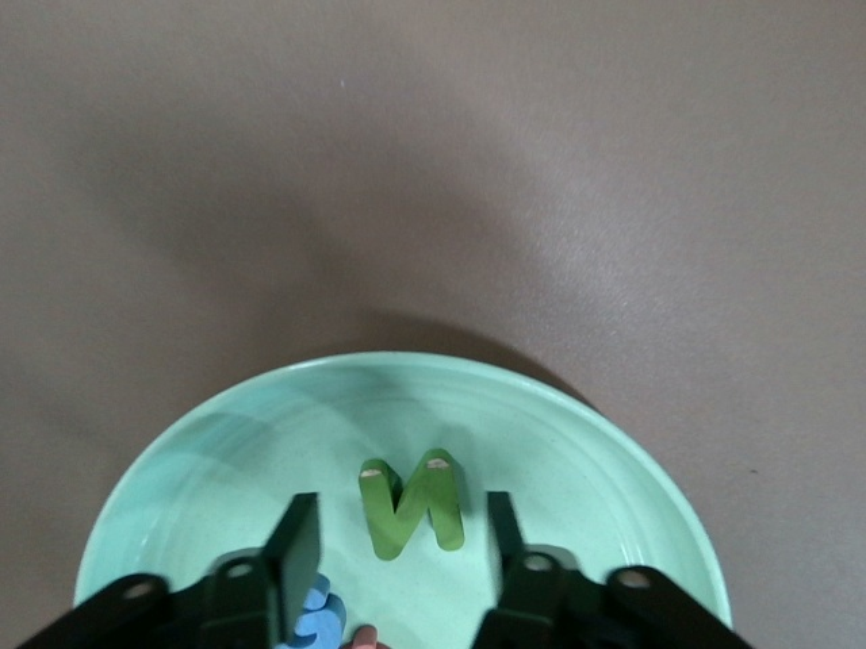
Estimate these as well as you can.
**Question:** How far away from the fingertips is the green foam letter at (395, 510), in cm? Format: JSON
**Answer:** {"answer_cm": 0.3}

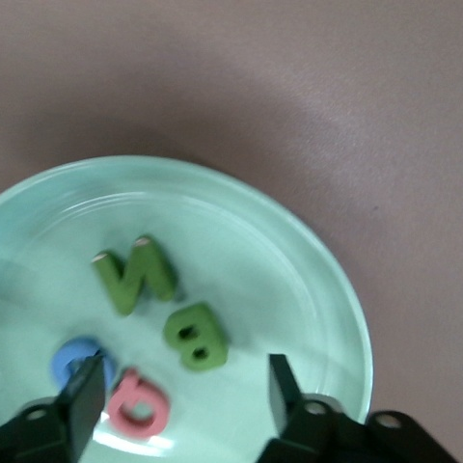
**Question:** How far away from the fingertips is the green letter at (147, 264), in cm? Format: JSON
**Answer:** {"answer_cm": 4.9}

